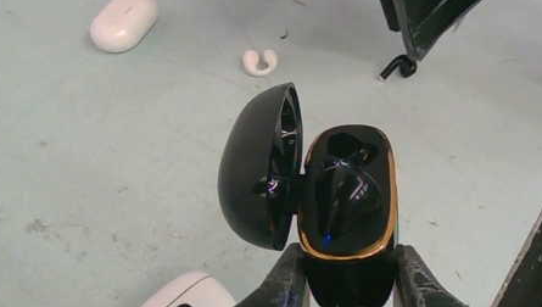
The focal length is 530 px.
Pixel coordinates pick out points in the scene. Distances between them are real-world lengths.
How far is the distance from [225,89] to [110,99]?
0.09 m

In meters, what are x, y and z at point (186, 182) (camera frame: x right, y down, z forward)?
(-0.055, 0.020, 0.369)

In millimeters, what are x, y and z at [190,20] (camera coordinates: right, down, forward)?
(-66, -115, 481)

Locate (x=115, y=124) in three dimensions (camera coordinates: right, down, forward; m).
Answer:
(-0.111, -0.020, 0.410)

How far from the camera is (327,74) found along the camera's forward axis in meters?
0.42

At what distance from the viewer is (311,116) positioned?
1.298 feet

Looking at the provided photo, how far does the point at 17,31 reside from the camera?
1.614 feet

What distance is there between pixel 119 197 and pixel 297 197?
0.874 ft

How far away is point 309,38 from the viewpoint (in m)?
0.45

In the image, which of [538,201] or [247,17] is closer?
[538,201]

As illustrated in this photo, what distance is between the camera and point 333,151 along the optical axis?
13.4 centimetres

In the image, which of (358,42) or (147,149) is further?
(358,42)

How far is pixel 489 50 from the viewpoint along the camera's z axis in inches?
16.66

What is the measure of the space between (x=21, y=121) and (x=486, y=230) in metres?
0.34

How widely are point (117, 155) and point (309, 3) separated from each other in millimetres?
218

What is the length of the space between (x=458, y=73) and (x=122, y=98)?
10.34 inches

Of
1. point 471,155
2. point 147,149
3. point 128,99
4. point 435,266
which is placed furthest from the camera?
point 128,99

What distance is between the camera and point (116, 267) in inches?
13.13

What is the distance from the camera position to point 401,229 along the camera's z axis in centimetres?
32.6

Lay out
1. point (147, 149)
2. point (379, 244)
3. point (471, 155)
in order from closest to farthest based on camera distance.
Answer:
point (379, 244) → point (471, 155) → point (147, 149)

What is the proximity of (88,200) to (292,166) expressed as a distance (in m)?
0.27

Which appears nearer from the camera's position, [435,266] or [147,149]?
[435,266]

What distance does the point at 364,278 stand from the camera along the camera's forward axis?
113 millimetres
